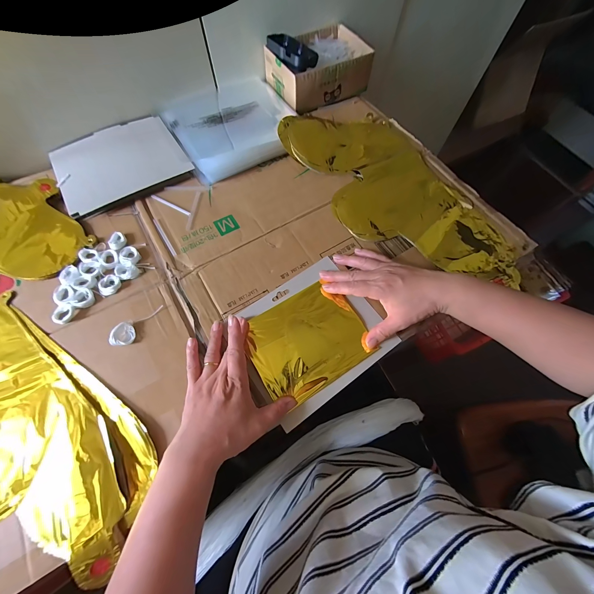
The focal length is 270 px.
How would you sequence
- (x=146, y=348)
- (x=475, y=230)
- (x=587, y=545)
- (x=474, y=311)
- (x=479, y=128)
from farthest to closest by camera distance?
(x=479, y=128), (x=475, y=230), (x=146, y=348), (x=474, y=311), (x=587, y=545)

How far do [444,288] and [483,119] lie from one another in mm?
1366

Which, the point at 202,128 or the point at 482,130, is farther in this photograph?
the point at 482,130

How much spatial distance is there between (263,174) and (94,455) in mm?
476

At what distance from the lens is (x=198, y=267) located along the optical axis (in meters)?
0.405

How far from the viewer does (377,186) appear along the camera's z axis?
18.73 inches

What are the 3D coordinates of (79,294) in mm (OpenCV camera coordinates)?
(-309, -4, 379)

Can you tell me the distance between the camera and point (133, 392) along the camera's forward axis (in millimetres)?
330

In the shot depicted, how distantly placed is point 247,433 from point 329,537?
0.143 m

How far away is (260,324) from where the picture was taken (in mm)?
369

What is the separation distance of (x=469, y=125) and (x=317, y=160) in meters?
1.195

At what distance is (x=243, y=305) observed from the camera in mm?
384

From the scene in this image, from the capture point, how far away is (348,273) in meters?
0.380

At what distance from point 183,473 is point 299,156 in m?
0.487

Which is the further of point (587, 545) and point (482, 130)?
point (482, 130)

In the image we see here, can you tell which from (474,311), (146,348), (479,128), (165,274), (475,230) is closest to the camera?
(474,311)

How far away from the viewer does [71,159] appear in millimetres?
481

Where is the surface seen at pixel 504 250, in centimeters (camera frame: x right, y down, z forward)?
(33.8, -7.5, 43.5)

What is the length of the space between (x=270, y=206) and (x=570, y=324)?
0.416 m

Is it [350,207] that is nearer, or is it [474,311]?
[474,311]

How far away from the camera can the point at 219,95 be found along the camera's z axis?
1.886 feet

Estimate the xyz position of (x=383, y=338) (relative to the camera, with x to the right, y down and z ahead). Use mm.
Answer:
(116, 55, 356)

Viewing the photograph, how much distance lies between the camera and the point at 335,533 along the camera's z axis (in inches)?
11.47
